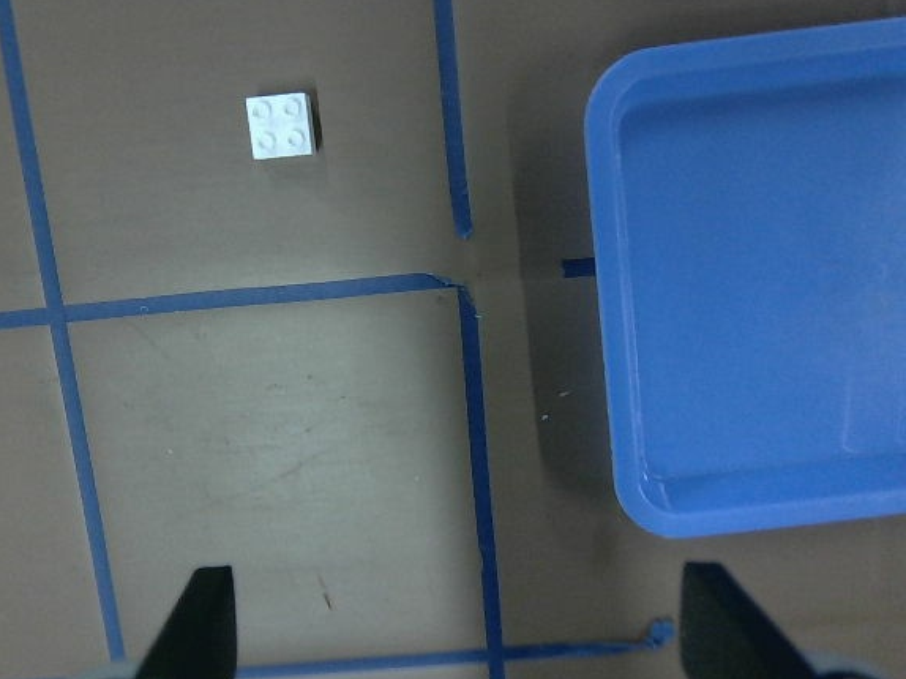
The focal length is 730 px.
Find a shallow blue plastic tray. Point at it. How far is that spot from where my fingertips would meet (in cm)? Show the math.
Where the fingertips would meet: at (461, 572), depth ≈ 16.0 cm
Shallow blue plastic tray: at (745, 157), depth ≈ 40.0 cm
Forward = object depth − fingertip depth = 40.0 − 16.0 = 24.0 cm
Right of the fingertips ≈ 17.4 cm
Down from the fingertips ≈ -14.1 cm
Straight-line distance = √(forward² + right² + down²) = √(24.0² + 17.4² + (-14.1)²) = 32.8 cm
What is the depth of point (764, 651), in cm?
11.3
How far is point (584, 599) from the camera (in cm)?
45.1
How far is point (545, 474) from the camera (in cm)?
43.7
